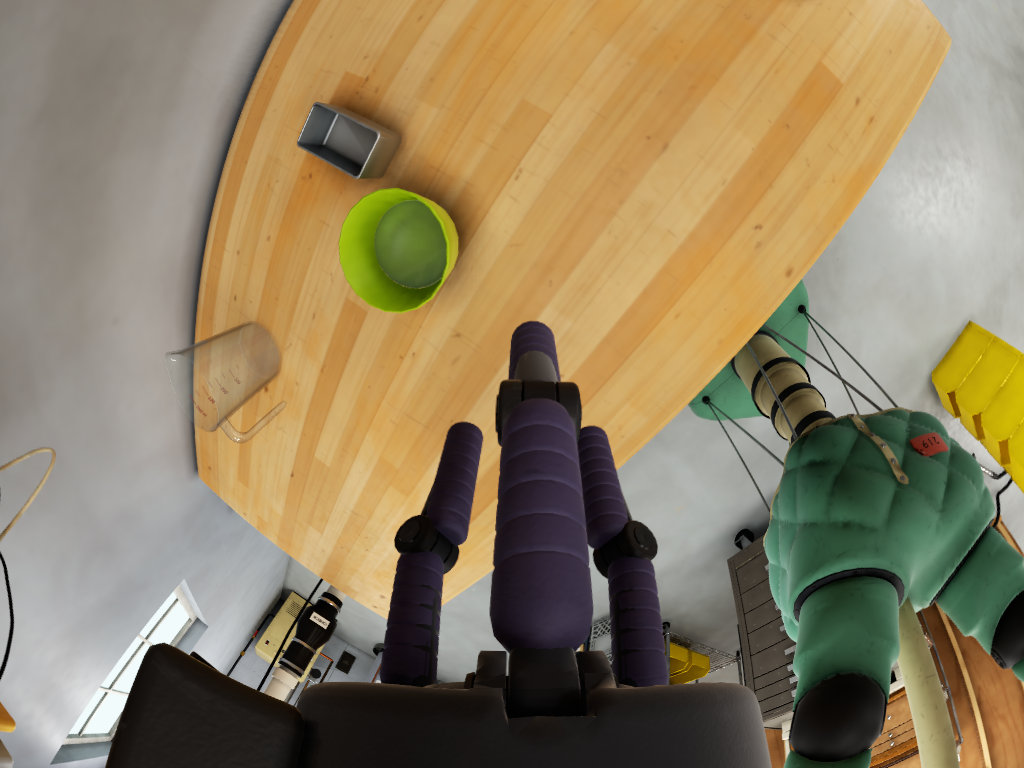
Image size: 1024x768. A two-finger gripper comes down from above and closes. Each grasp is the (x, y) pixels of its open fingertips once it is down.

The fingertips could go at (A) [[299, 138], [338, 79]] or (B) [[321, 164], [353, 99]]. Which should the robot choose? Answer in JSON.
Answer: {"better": "B", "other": "slips"}

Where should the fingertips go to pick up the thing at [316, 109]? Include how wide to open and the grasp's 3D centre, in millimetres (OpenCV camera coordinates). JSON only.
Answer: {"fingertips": [[333, 170], [375, 110]], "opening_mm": 83, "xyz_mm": [-169, -259, 334]}

